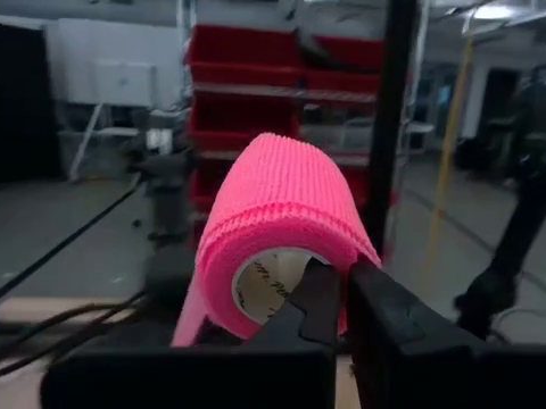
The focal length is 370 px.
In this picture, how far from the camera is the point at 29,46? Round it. 160 inches.
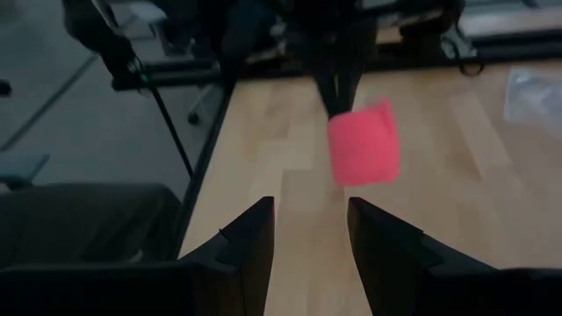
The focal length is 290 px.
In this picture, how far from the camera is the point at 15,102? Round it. 86 inches.
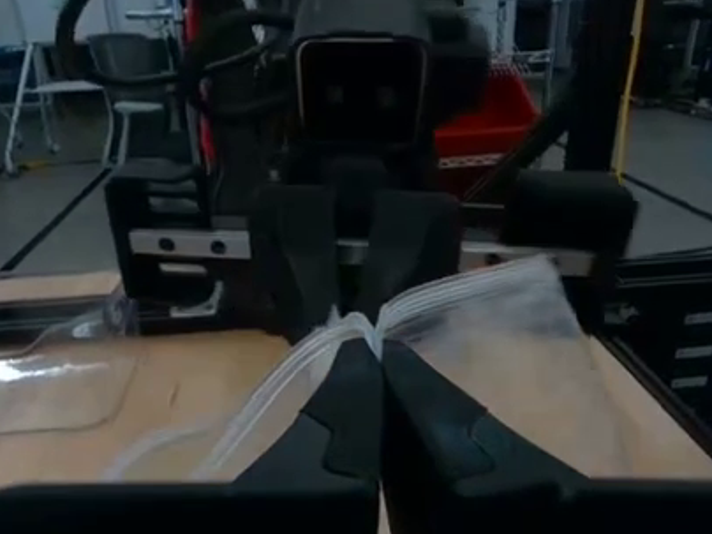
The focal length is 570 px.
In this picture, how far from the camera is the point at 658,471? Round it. 17 inches.
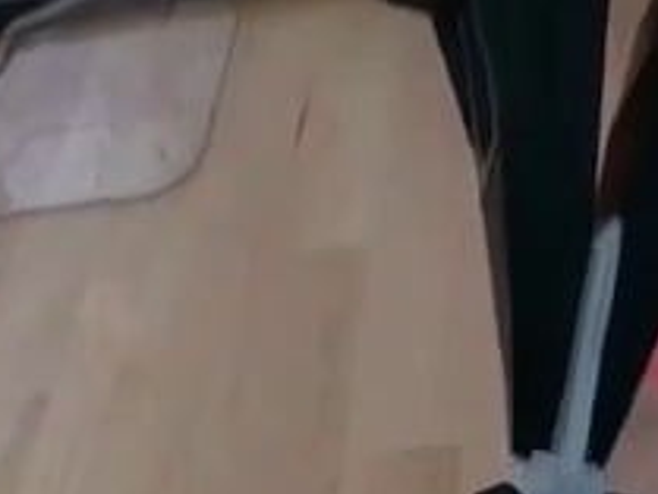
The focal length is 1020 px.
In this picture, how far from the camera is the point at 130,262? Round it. 18 inches.
